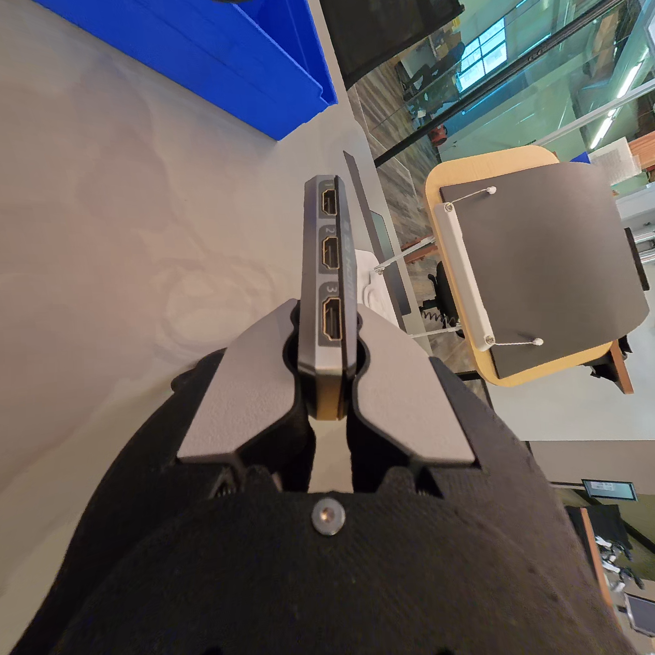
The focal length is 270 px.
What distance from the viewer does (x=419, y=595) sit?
41mm

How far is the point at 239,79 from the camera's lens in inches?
11.78

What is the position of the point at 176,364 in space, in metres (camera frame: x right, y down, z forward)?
(-0.121, 0.030, 0.221)

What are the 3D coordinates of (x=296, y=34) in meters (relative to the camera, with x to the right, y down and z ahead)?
(-0.041, -0.389, 0.365)

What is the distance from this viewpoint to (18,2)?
199 millimetres

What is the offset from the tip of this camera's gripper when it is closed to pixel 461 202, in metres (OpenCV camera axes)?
(0.194, -0.171, 0.255)

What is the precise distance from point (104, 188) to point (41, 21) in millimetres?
131

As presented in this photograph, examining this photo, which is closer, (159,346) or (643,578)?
(159,346)

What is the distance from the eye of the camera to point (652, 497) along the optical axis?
14.225 ft

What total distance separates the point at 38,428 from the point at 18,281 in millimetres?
87

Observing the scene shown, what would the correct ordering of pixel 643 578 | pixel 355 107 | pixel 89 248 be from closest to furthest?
pixel 89 248, pixel 355 107, pixel 643 578

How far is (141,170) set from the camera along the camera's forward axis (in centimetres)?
23.9

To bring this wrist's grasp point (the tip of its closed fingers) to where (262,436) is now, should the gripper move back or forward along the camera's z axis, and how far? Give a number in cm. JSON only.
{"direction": "back", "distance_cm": 7.7}

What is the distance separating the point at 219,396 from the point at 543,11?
6734 millimetres

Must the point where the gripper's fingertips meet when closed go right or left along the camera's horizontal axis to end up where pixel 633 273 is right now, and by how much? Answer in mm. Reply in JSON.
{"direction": "right", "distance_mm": 536}

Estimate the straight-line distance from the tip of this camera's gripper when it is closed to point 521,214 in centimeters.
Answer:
42.9

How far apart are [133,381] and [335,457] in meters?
0.238

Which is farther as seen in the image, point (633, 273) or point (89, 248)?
point (633, 273)

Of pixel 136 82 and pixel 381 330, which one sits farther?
pixel 136 82

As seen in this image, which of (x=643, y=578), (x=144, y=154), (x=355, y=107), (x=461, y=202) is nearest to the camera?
(x=144, y=154)

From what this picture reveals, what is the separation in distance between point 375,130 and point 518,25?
10.802 feet

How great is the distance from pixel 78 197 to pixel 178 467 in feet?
0.774

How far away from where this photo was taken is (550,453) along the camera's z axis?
4.194m

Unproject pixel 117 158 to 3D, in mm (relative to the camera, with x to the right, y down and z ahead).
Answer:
(-173, -139, 226)

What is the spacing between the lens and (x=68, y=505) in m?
0.156

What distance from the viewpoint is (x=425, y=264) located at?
3.582 metres

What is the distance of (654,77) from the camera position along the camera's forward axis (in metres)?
2.894
